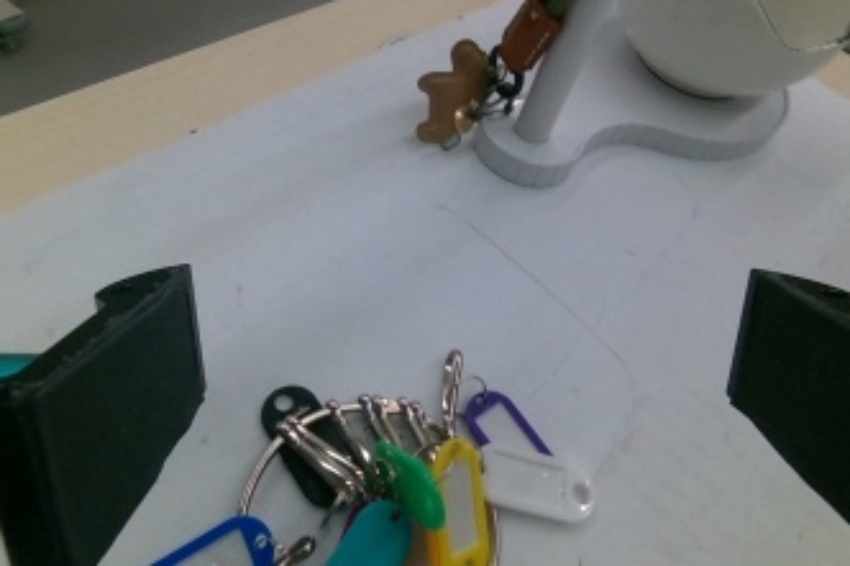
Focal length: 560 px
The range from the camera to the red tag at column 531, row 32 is 25 centimeters.
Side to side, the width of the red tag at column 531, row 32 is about 2 centimeters.
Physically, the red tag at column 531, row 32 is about 3 centimeters in length.
